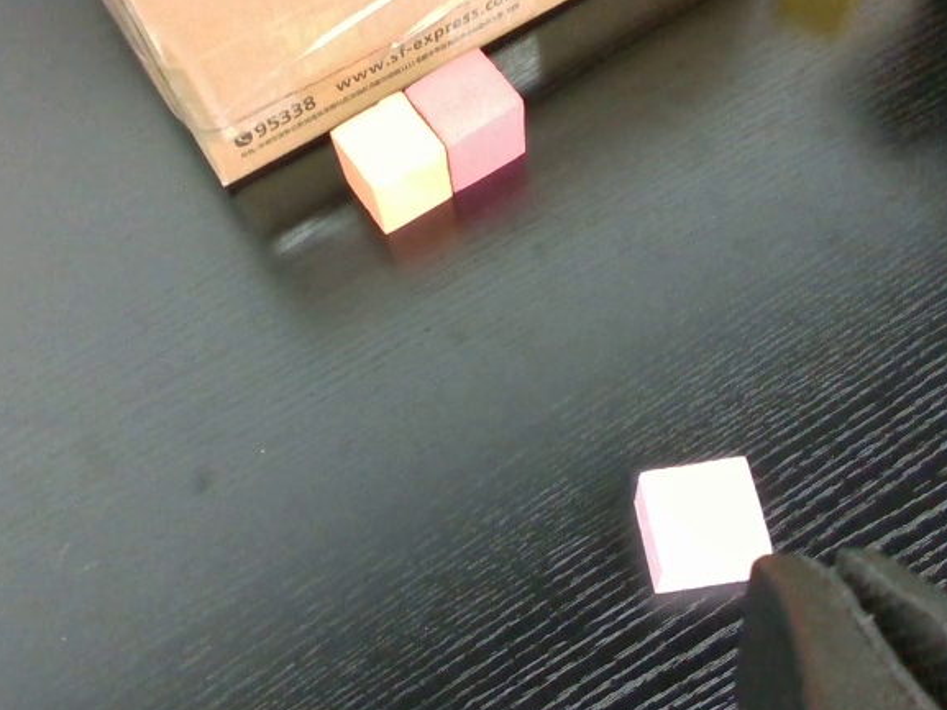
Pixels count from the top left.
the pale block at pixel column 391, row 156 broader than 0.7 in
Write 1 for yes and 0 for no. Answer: 1
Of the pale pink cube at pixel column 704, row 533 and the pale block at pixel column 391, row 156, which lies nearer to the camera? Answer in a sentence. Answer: Looking at the pale pink cube at pixel column 704, row 533 and the pale block at pixel column 391, row 156, the camera sits closer to the pale pink cube.
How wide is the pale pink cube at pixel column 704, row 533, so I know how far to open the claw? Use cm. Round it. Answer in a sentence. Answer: For the pale pink cube at pixel column 704, row 533, the width is 4 cm.
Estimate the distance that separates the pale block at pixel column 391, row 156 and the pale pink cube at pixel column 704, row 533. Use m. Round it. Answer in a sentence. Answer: Taking depth into account, the pale block at pixel column 391, row 156 and the pale pink cube at pixel column 704, row 533 are 0.20 m apart.
